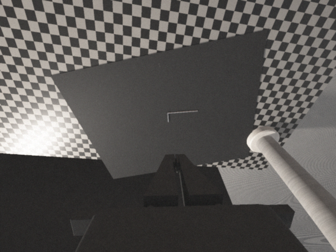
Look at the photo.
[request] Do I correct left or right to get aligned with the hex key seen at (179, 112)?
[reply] Right.
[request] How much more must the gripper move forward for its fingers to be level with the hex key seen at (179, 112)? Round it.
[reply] About 11 inches.
